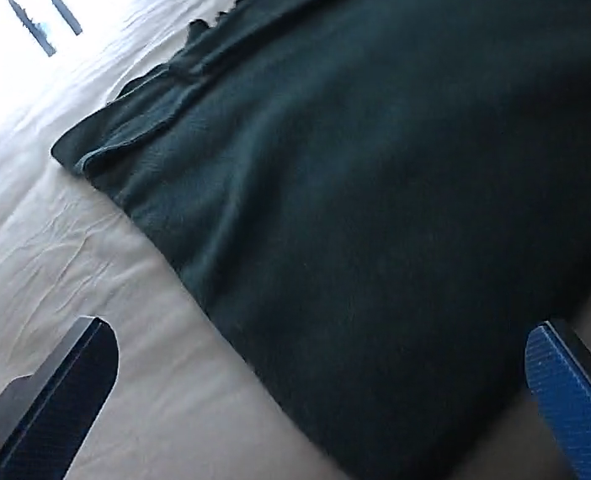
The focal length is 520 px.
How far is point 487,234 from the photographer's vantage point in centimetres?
18.6

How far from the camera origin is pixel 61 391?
0.281 ft

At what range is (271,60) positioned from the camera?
0.410m

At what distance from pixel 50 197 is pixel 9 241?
5.9 centimetres

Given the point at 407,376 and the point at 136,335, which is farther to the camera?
the point at 136,335

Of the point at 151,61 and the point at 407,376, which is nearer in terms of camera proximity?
the point at 407,376

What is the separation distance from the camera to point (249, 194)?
0.902 ft

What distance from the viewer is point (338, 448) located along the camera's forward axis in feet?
0.533

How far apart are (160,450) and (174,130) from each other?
0.878 feet

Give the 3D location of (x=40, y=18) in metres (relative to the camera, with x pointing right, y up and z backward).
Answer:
(-1.390, 1.147, -2.389)

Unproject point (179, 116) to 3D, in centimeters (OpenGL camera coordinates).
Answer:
(-9.8, 10.2, -42.5)

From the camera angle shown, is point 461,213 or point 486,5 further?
point 486,5

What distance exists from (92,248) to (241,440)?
20.7 centimetres

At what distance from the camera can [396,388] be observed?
0.543 ft

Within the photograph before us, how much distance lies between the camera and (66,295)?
0.318 m

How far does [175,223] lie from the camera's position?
29.9 cm

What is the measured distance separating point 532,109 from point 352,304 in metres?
0.119

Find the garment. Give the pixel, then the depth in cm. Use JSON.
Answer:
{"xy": [419, 157], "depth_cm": 23.1}
